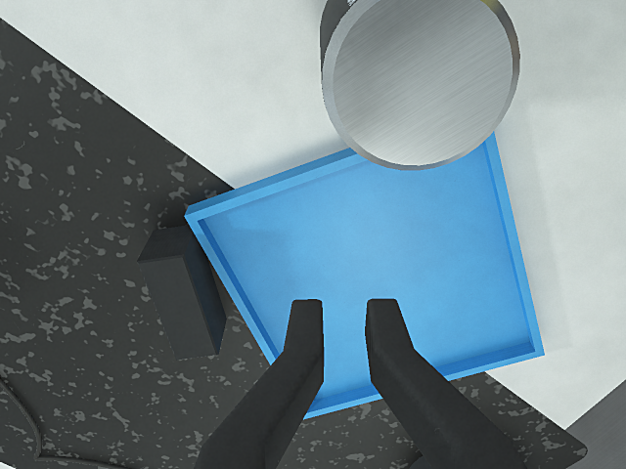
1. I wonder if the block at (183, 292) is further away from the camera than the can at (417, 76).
yep
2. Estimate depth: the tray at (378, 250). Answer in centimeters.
approx. 35.8 centimeters
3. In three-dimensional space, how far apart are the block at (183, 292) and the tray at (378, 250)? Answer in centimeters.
approx. 13.0 centimeters
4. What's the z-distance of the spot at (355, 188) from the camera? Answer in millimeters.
approx. 335 millimeters
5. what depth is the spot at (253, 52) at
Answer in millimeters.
approx. 297 millimeters
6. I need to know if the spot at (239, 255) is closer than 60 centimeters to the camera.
yep
